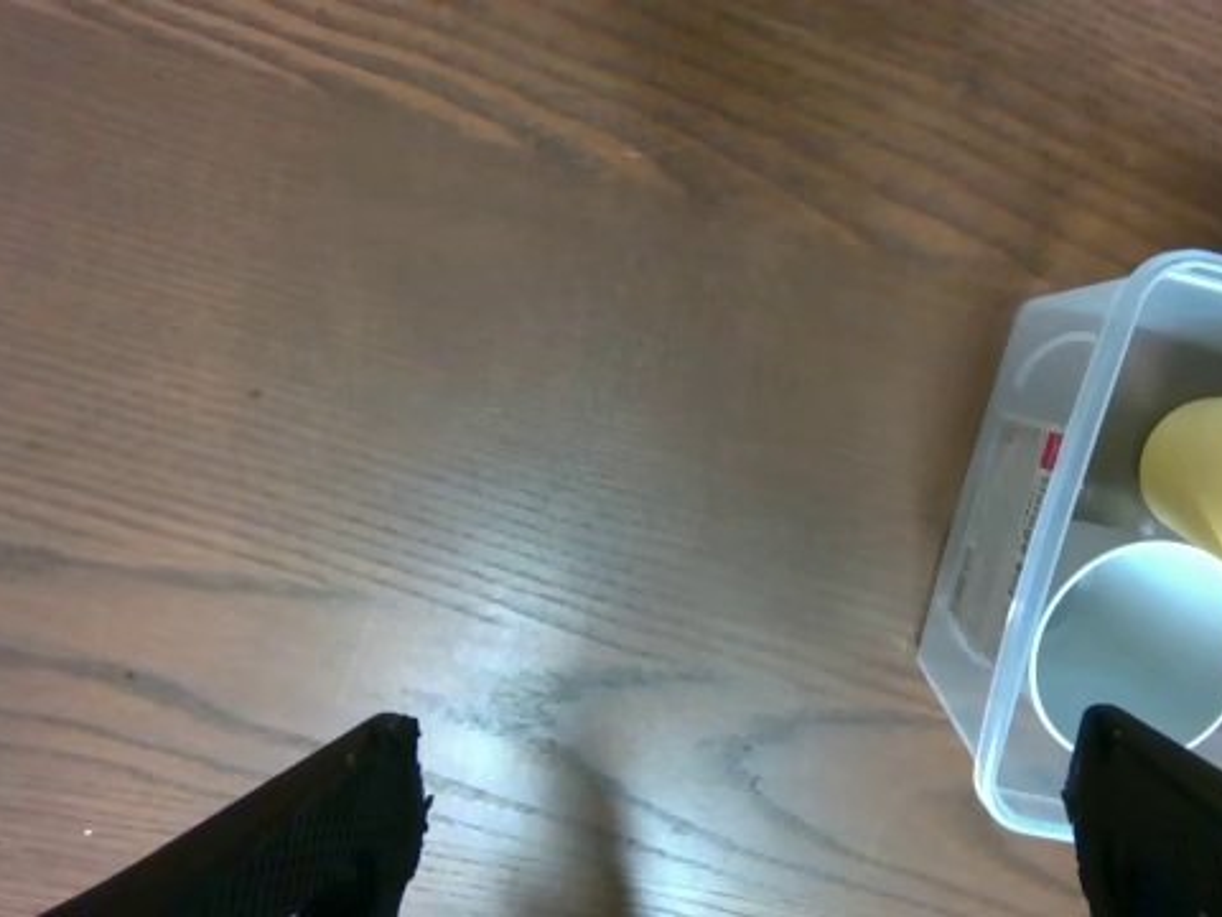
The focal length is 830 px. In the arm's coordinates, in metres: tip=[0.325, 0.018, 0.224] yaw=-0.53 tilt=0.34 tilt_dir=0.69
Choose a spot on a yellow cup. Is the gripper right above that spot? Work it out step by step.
Yellow cup: pixel (1218, 436)
Going straight down, the gripper lands at: (654, 461)
Gap right in the picture ≈ 0.197 m
Gap up in the picture ≈ 0.017 m
Picture right, in the arm's axes = (cos(yaw), sin(yaw)) = (cos(-0.53), sin(-0.53)) = (0.863, -0.506)
Picture up, in the arm's axes = (-sin(yaw), cos(yaw)) = (0.506, 0.863)
Move = gap right × picture right + gap up × picture up = 0.197 × (0.863, -0.506) + 0.017 × (0.506, 0.863) = (0.179, -0.085) m
New position = tip + move = (0.325, 0.018) + (0.179, -0.085) = (0.504, -0.067) m
Length of the move = √(0.179² + (-0.085)²) = 0.198 m
Lined up (within 0.02 m)? 0.198 ≥ 0.02, so no
